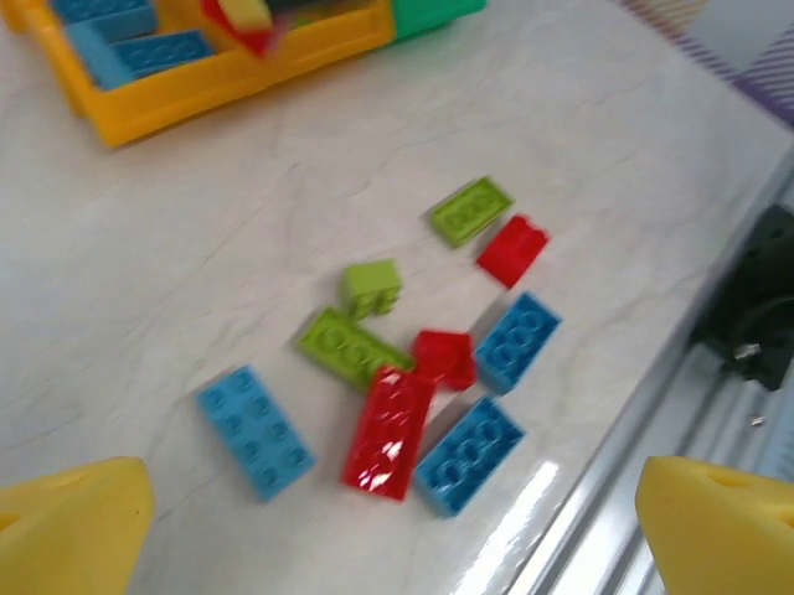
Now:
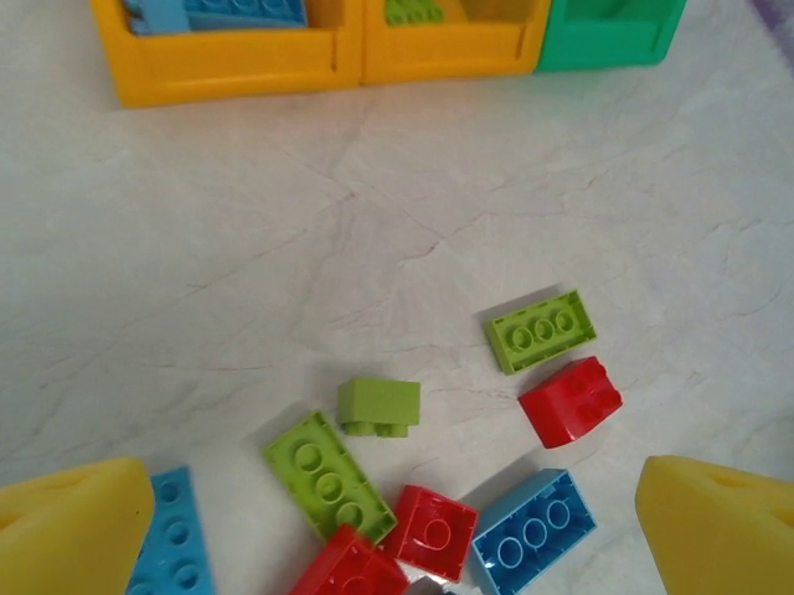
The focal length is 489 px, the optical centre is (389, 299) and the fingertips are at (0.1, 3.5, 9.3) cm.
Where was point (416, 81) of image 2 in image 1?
[310, 70]
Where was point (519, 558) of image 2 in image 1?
[513, 356]
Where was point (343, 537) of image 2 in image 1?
[378, 372]
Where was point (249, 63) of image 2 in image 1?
[187, 88]
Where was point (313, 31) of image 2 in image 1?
[222, 54]
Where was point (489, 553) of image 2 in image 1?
[490, 360]
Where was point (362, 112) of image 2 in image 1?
[280, 104]
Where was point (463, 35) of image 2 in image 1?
[332, 26]
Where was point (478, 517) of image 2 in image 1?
[472, 337]
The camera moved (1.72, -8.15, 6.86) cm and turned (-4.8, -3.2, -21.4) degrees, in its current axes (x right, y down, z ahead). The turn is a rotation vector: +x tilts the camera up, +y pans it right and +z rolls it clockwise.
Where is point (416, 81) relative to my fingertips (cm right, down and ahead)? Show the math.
Same point in image 1: (310, 70)
Lens distortion: small
With the camera's turn undone = (310, 70) rotated by (4.8, 3.2, 21.4) degrees = (435, 11)
Shift in y = 11 − 81 = -70 px
Pixels from centre = 11 − 299 = -288 px
Depth = (focal length × move down − pixels from centre × move ahead) ÷ shift = (489 × (-8.15) − (-288) × 6.86) ÷ (-70) = (-3985.35 − (-1975.68)) ÷ (-70) = -2009.67 ÷ (-70) = 28.7 cm
Right of the camera = (x − centre x) × depth ÷ focal length = (416 − 389) × 28.7 ÷ 489 = 1.6 cm
Down from the camera = (y − centre y) × depth ÷ focal length = (81 − 299) × 28.7 ÷ 489 = -12.8 cm
From the fingertips = (right, down, depth) − fingertips = (1.6, -12.8, 28.7) − (0.1, 3.5, 9.3) = (1.5, -16.3, 19.4) cm
If I closed now, would that point be between the fingertips? no
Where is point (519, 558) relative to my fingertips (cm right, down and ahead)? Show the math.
Same point in image 1: (513, 356)
Lens distortion: small
With the camera's turn undone = (513, 356) rotated by (4.8, 3.2, 21.4) degrees = (518, 363)
Shift in y = 363 − 558 = -195 px
Pixels from centre = 363 − 299 = 64 px
Depth = (focal length × move down − pixels from centre × move ahead) ÷ shift = (489 × (-8.15) − 64 × 6.86) ÷ (-195) = (-3985.35 − 439.04) ÷ (-195) = -4424.39 ÷ (-195) = 22.7 cm
Right of the camera ≈ 6.1 cm
Down from the camera ≈ 12.2 cm
From the fingertips = (right, down, depth) − fingertips = (6.1, 12.2, 22.7) − (0.1, 3.5, 9.3) = (6.0, 8.7, 13.4) cm
If I closed now, would that point be between the fingertips? no
